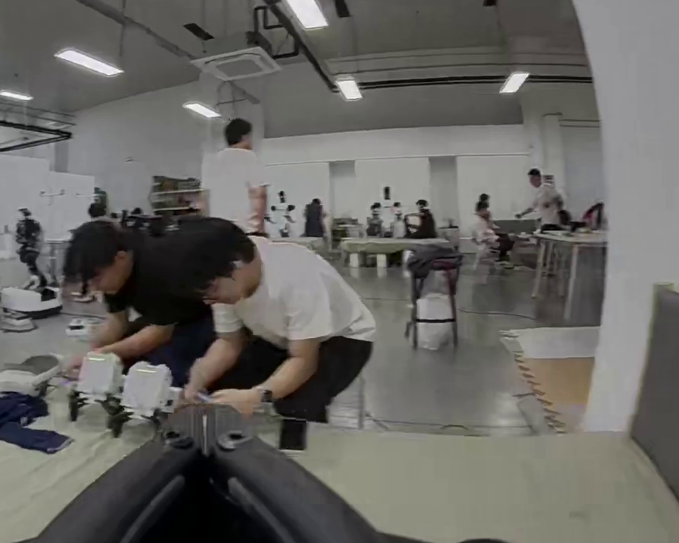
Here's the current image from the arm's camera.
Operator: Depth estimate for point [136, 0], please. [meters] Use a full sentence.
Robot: The estimated depth of point [136, 0] from the camera is 5.55 m.
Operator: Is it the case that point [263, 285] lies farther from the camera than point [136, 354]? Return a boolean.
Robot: false
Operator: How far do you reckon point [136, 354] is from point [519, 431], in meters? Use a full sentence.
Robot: Measured in 3D, the distance from point [136, 354] to point [519, 431] is 1.82 m.
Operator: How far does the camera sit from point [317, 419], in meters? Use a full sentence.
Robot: The camera's distance to point [317, 419] comes out to 1.12 m.
